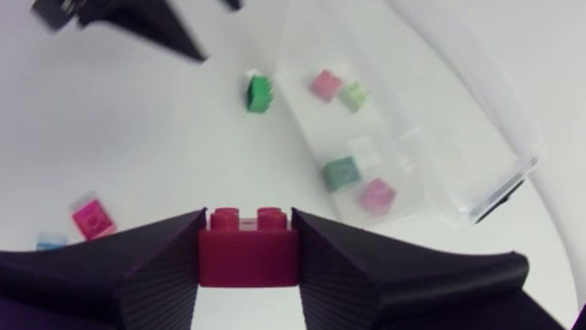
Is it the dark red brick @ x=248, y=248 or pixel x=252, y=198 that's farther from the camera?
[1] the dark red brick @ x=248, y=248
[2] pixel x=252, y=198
[2]
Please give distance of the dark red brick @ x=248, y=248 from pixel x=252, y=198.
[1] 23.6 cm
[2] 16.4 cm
[1]
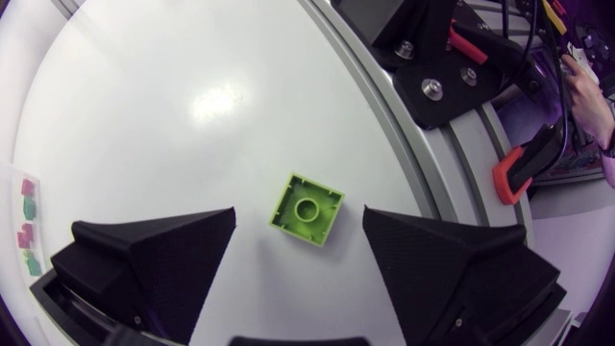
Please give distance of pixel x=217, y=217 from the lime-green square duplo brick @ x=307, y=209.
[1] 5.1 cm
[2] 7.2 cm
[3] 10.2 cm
[1]
